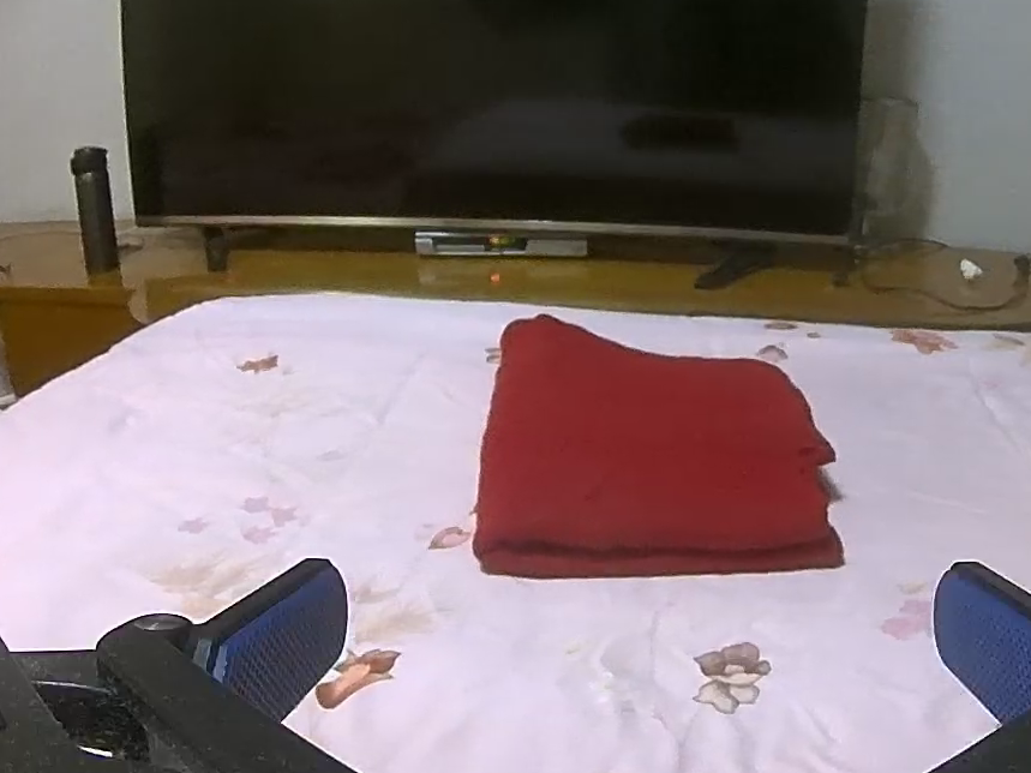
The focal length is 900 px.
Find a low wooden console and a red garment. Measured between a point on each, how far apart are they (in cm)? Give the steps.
Low wooden console: at (59, 317), depth ≈ 126.6 cm
Red garment: at (619, 457), depth ≈ 56.0 cm
Gap across the image ≈ 96.8 cm
Depth gap = 126.6 - 56.0 = 70.6 cm
Total distance = √(gap across the image² + depth gap²) = √(96.8² + 70.6²) = 119.8 cm
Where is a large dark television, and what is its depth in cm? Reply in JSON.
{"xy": [520, 7], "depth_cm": 122.5}
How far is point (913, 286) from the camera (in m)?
1.36
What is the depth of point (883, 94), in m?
1.51
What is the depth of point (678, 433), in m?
0.59
